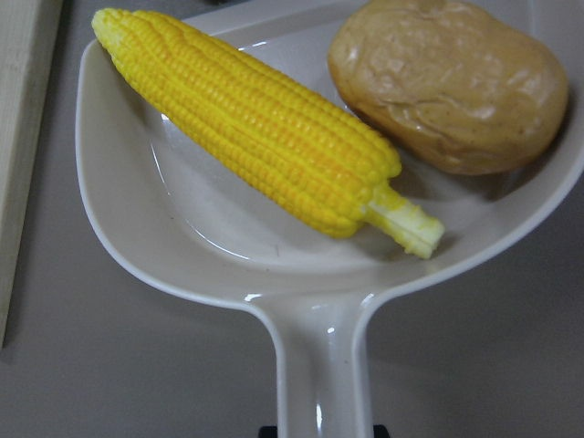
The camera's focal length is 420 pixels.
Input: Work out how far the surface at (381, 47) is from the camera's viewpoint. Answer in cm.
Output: 16.8
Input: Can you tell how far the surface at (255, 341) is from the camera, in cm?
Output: 24.2
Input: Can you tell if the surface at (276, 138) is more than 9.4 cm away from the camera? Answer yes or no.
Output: Yes.
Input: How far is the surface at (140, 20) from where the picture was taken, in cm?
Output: 20.6
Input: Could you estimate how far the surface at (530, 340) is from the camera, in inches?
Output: 8.2
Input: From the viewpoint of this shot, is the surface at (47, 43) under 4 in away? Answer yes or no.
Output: No.
